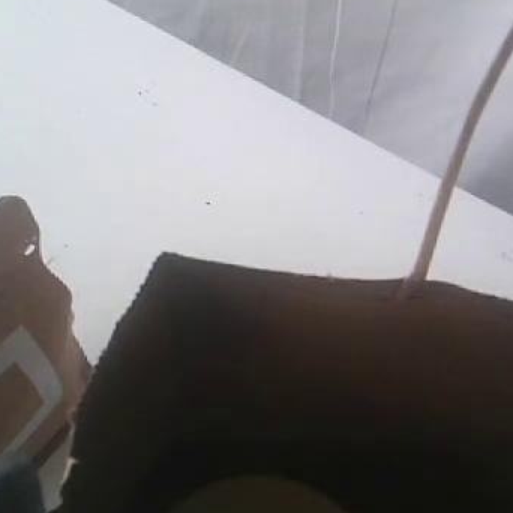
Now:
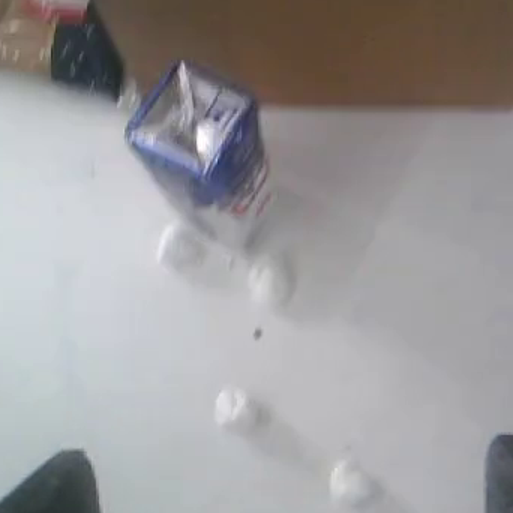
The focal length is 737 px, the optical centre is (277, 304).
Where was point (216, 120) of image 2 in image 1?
out of view
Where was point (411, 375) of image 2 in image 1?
out of view
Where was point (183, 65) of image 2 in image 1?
out of view
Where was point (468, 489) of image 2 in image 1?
out of view
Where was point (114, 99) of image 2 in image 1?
out of view
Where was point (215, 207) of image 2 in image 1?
out of view
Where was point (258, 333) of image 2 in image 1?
out of view
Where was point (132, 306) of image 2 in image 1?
out of view
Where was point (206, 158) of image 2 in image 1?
out of view
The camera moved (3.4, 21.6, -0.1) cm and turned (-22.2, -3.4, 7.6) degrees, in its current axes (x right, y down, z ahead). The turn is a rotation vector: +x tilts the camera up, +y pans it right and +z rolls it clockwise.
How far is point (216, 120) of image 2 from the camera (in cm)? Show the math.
In image 1: out of view, so can't triangulate
Estimated depth: about 30.7 cm
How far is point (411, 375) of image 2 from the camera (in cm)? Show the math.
In image 1: out of view, so can't triangulate
Estimated depth: about 37.8 cm
